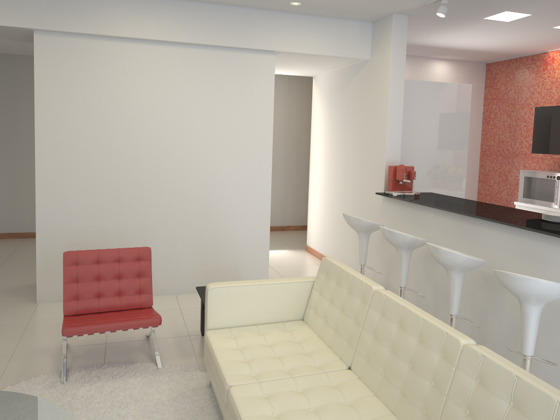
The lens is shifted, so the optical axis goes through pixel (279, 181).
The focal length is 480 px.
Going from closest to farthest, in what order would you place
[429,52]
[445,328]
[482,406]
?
[482,406]
[445,328]
[429,52]

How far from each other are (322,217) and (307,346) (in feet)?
13.5

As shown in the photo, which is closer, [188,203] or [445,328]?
[445,328]

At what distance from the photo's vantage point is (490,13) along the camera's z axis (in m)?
5.22

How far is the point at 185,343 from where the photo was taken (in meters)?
4.15

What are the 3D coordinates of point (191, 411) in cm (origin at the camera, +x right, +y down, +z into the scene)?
(-57, 148, 311)

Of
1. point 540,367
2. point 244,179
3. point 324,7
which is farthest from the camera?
point 244,179

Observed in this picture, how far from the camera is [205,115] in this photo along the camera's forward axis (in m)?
5.35

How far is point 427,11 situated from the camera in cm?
520

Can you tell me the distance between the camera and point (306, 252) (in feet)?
25.2

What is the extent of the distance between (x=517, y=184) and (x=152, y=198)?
567 cm

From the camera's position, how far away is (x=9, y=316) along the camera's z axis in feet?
15.2

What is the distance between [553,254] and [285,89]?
6516 mm

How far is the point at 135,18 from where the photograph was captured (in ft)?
16.2

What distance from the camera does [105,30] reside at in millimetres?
4876

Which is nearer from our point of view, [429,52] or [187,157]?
[187,157]

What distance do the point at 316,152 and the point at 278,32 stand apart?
239 cm

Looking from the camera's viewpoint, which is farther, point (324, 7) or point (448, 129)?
point (448, 129)

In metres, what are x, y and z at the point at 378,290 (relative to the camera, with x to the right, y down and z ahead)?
(0.57, 0.63, 2.80)

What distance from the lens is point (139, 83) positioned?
16.8 feet

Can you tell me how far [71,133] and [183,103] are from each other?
1183mm

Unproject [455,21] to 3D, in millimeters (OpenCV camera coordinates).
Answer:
(2017, -1846, 5572)

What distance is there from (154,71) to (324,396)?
3813 millimetres
